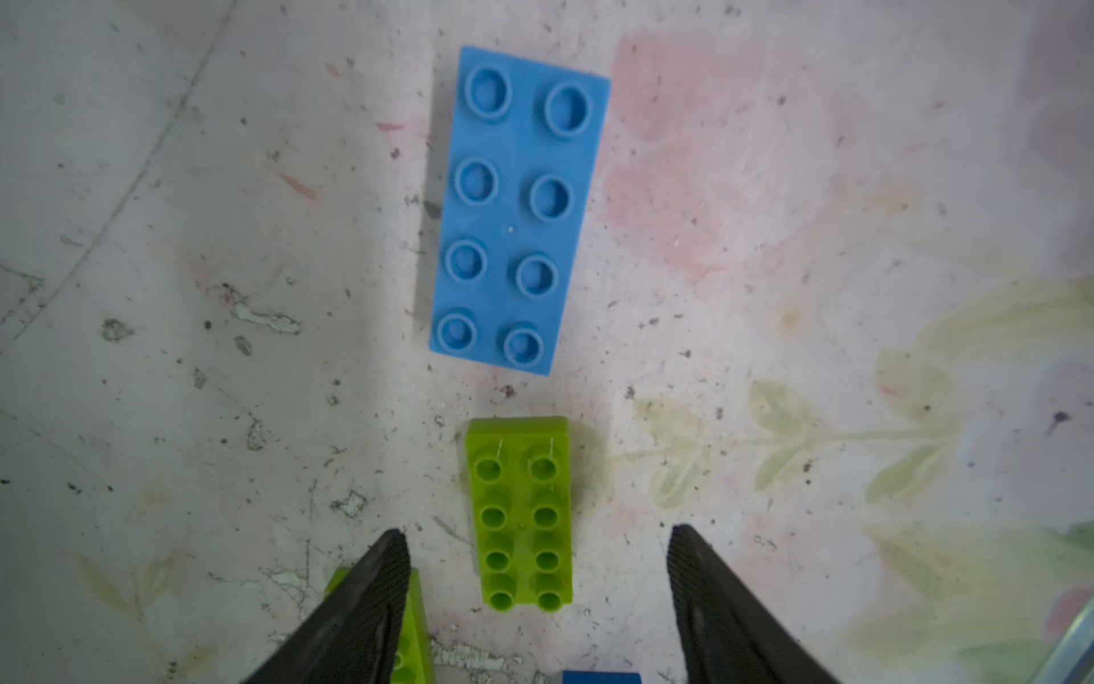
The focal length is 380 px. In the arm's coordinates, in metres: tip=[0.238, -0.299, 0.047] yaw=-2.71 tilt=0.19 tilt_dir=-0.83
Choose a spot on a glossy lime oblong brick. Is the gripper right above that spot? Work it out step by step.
Glossy lime oblong brick: pixel (520, 514)
Spot straight below the gripper: (543, 489)
Offset right in the picture ≈ -0.007 m
Offset up in the picture ≈ -0.011 m
Picture right, in the arm's axes = (cos(yaw), sin(yaw)) = (cos(-2.71), sin(-2.71)) = (-0.908, -0.418)
Picture up, in the arm's axes = (-sin(yaw), cos(yaw)) = (0.418, -0.908)
Move = offset right * picture right + offset up * picture up = -0.007 * (-0.908, -0.418) + (-0.011) * (0.418, -0.908) = (0.002, 0.013) m
Target = tip + move = (0.238, -0.299) + (0.002, 0.013) = (0.240, -0.286) m
Length of the move = sqrt(0.002^2 + 0.013^2) = 0.013 m
Lined up (within 0.02 m)? 0.013 < 0.02, so yes
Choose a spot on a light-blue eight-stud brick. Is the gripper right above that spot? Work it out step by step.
Light-blue eight-stud brick: pixel (517, 207)
Spot straight below the gripper: (543, 489)
Offset right in the picture ≈ -0.005 m
Offset up in the picture ≈ 0.076 m
Picture right, in the arm's axes = (cos(yaw), sin(yaw)) = (cos(-2.71), sin(-2.71)) = (-0.908, -0.418)
Picture up, in the arm's axes = (-sin(yaw), cos(yaw)) = (0.418, -0.908)
Move = offset right * picture right + offset up * picture up = -0.005 * (-0.908, -0.418) + 0.076 * (0.418, -0.908) = (0.036, -0.067) m
Target = tip + move = (0.238, -0.299) + (0.036, -0.067) = (0.274, -0.366) m
Length of the move = sqrt(0.036^2 + (-0.067)^2) = 0.076 m
Lined up (within 0.02 m)? 0.076 >= 0.02, so no
